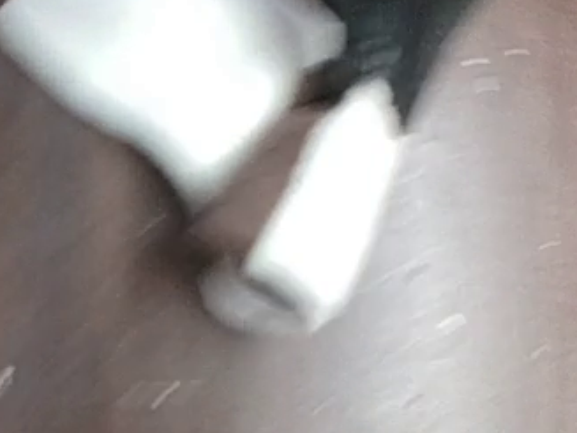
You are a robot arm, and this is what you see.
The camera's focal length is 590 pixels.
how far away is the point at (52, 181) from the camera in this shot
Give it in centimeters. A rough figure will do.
16
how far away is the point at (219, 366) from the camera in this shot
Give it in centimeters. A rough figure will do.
16
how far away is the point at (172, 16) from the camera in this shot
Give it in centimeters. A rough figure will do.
16
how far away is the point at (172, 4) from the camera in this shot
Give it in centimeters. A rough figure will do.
16
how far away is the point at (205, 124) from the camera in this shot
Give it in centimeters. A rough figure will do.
16
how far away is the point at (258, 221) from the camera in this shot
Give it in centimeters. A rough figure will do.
14
